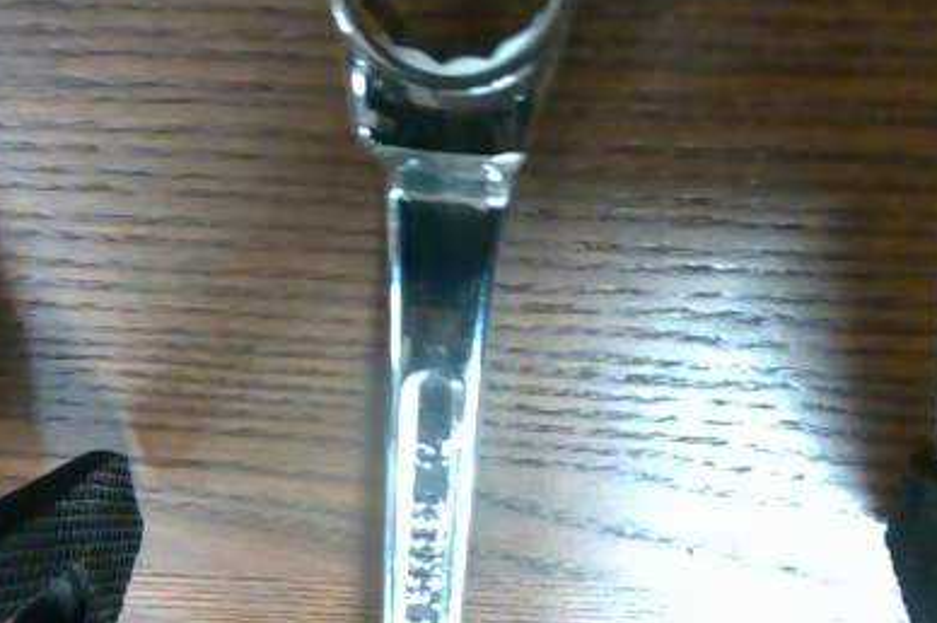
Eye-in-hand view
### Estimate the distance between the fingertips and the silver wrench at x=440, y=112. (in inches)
roughly 2.0 inches

